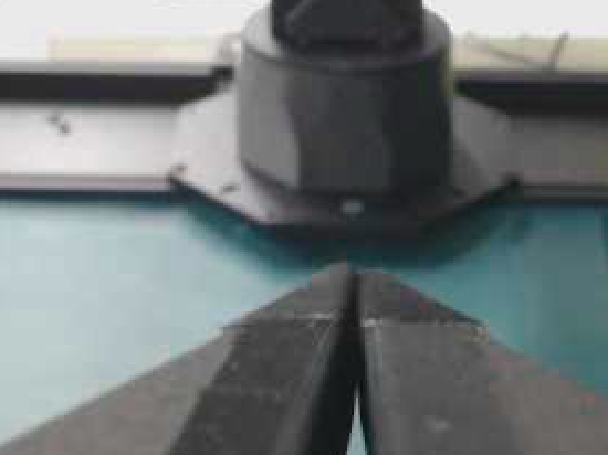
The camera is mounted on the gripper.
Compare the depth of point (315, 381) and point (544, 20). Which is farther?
point (544, 20)

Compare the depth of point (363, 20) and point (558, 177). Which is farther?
point (558, 177)

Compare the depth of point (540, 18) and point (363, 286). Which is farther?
point (540, 18)

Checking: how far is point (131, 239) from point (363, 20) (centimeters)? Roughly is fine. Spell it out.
eighteen centimetres

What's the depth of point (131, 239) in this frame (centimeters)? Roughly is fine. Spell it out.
seventy-six centimetres

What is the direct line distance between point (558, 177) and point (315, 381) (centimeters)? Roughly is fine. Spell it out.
seventy centimetres

